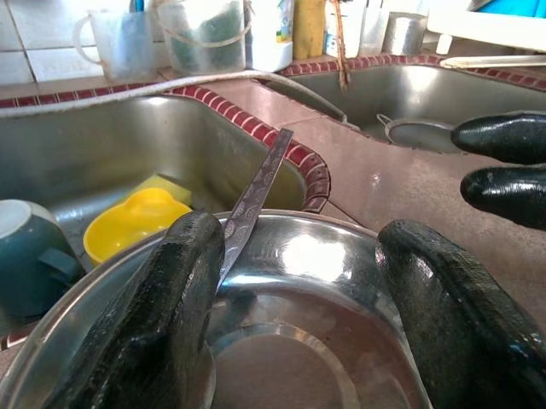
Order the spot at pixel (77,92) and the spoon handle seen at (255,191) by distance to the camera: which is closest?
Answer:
The spoon handle seen at (255,191) is nearer.
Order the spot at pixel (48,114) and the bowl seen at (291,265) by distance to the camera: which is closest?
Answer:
The bowl seen at (291,265) is nearer.
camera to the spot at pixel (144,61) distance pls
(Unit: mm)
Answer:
435 mm, roughly.
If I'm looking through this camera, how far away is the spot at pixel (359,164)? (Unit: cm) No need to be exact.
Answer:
That's 27 cm.
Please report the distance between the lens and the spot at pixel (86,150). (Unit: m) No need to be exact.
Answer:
It's 0.42 m away.
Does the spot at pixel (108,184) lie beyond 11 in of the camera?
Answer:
yes
